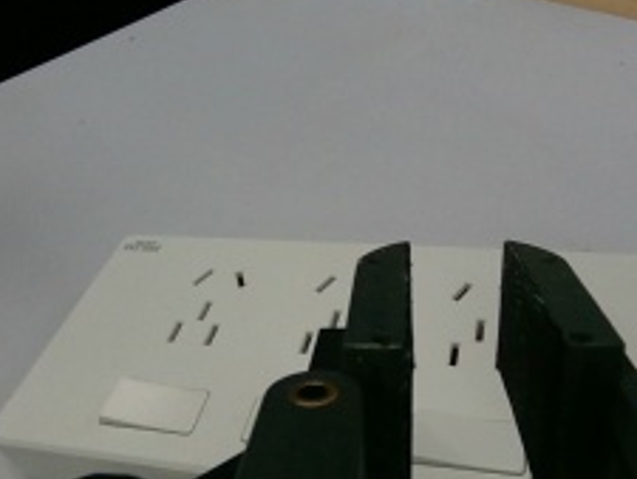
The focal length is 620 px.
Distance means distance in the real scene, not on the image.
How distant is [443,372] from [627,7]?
336mm

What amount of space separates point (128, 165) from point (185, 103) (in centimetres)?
5.8

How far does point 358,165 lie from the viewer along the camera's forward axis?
28.4 centimetres

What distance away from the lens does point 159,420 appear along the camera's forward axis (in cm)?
17.3

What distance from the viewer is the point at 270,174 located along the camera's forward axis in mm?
293

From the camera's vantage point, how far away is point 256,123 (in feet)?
1.080

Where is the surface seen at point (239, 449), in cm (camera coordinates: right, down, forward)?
(-2.0, 5.4, 16.1)

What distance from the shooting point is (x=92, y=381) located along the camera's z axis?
190 mm

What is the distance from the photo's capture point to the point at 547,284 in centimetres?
8.4

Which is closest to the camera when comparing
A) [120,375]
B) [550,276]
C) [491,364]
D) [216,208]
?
[550,276]

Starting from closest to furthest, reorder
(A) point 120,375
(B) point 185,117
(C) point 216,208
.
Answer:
(A) point 120,375 < (C) point 216,208 < (B) point 185,117

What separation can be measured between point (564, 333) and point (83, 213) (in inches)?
10.51

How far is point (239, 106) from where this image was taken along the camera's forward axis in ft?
1.136

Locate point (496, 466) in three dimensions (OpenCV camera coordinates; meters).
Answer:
(0.042, 0.054, 0.140)

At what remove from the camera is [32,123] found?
381mm

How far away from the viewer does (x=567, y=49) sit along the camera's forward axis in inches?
12.64

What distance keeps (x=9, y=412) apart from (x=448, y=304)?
13.1cm

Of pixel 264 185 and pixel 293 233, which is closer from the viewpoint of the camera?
pixel 293 233

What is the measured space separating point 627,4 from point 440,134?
0.205 metres

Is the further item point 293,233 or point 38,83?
point 38,83

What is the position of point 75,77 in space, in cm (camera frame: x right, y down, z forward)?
(-15.2, -10.2, 41.6)

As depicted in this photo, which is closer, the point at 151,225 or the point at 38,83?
the point at 151,225

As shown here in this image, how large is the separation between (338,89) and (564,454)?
0.286 metres
